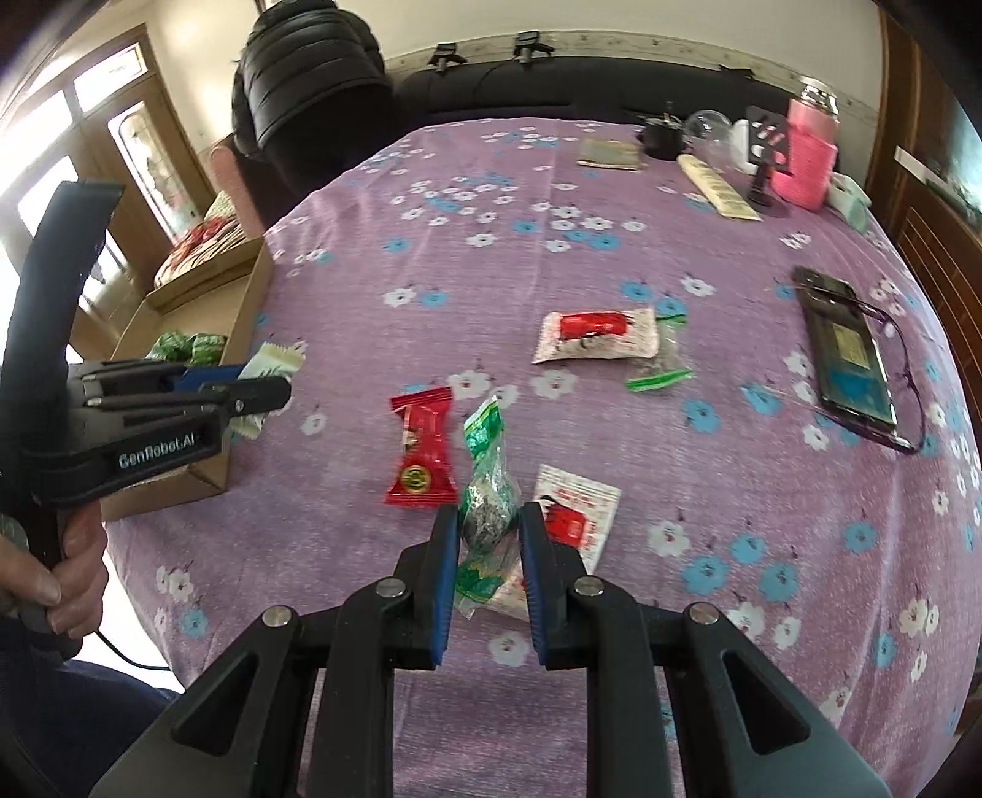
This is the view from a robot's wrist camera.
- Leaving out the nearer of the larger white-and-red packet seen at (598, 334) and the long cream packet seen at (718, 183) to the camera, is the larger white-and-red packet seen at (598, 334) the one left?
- No.
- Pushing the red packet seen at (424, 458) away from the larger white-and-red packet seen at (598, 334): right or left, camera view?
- Left.
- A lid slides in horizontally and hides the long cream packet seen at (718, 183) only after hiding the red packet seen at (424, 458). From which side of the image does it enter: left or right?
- Left.
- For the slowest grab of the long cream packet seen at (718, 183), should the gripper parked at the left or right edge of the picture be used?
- Left.
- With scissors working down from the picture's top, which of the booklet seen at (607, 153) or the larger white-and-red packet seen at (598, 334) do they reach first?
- The booklet.
